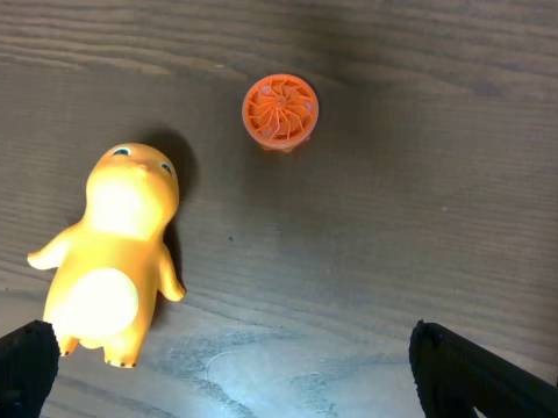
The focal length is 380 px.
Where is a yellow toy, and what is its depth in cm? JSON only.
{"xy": [108, 254], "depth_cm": 22.6}
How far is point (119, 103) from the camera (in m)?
0.30
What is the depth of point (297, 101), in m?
0.26
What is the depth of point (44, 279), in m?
0.29
